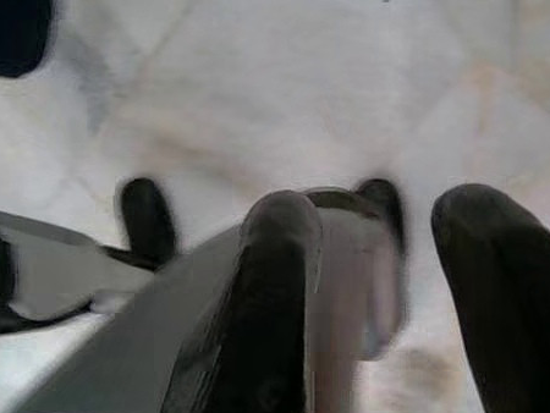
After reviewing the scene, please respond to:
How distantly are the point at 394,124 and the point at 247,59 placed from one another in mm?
202

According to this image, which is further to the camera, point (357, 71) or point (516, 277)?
point (357, 71)

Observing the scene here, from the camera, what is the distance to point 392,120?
589 mm

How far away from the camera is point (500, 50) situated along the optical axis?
55.0 cm

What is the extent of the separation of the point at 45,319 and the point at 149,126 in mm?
315

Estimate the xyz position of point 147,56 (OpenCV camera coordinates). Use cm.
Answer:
(-16.7, -19.7, 65.2)

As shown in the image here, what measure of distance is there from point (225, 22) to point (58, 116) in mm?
270

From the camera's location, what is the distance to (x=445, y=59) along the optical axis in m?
0.57

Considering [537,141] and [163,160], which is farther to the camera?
[163,160]

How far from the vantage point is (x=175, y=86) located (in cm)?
64.9

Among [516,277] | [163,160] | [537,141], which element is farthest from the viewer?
[163,160]

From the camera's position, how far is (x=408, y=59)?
1.888 feet

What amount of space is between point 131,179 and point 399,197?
0.36 metres

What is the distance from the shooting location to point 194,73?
25.20 inches

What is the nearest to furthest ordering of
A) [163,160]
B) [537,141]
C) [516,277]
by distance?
[516,277]
[537,141]
[163,160]

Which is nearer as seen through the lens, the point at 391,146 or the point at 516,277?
the point at 516,277

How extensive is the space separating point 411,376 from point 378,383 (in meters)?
0.04

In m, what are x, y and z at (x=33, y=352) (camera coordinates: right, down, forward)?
(-0.358, 0.217, 0.766)

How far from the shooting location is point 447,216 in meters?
0.09

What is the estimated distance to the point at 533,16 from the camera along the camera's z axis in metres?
0.54

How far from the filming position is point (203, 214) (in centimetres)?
67.2

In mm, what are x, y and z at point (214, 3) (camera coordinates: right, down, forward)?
(-76, -258, 621)

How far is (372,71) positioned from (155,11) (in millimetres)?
291
